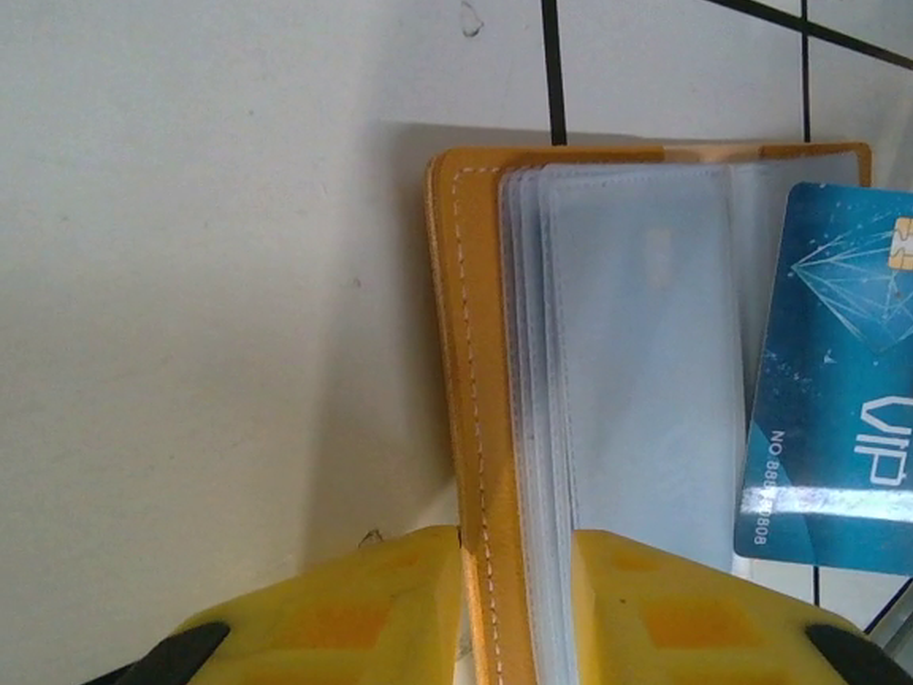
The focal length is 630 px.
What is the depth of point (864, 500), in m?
0.14
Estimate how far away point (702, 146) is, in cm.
14.1
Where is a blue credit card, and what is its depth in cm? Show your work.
Location: (864, 390)
Endpoints: (852, 570), (909, 194)
Size in pixels = √((909 − 852)² + (570 − 194)²) = 380 px
Actual size ≈ 8.5 cm
Distance from the camera = focal length × actual size / size in pixels = 630 × 8.5 / 380 = 14.1 cm
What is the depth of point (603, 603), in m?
0.07
